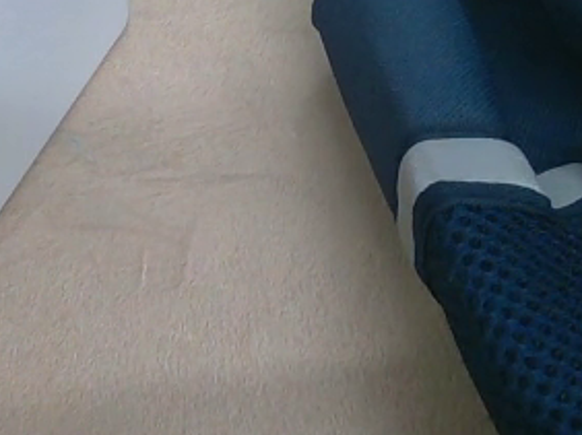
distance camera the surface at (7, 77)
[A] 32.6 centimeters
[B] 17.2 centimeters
[B] 17.2 centimeters
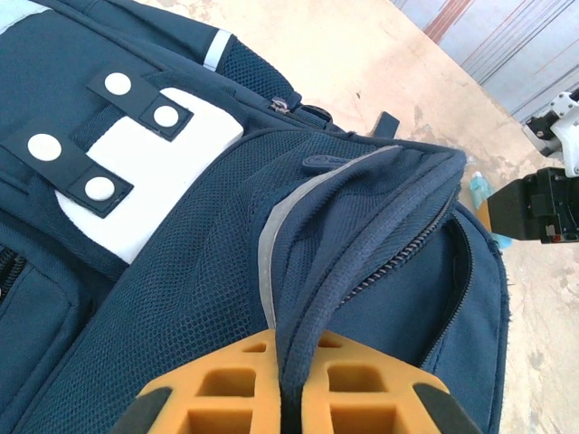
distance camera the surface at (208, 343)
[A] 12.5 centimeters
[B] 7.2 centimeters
[A] 12.5 centimeters
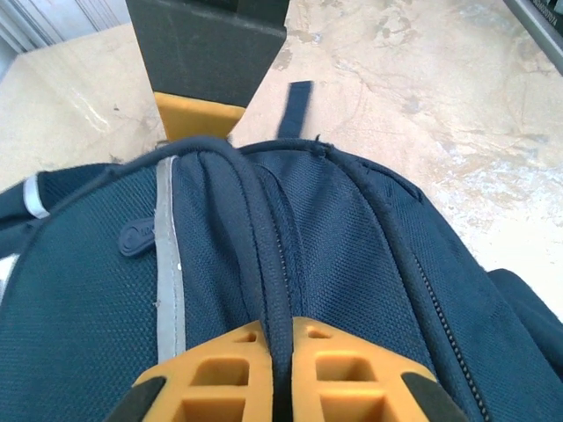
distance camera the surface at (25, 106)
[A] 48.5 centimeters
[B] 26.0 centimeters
[A] 48.5 centimeters
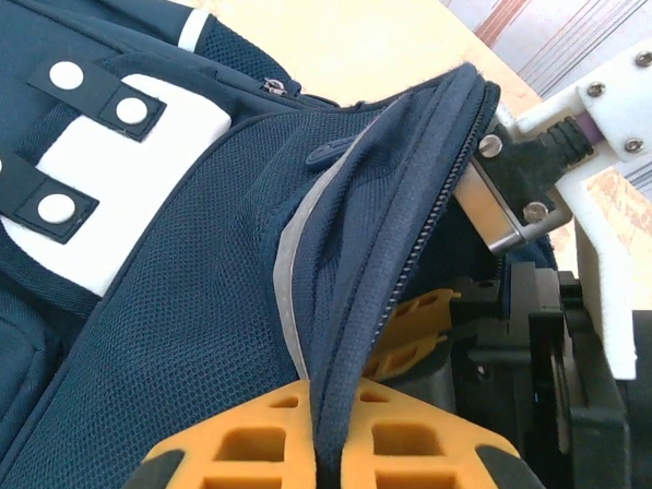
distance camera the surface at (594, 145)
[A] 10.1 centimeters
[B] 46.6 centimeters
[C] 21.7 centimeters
[A] 10.1 centimeters
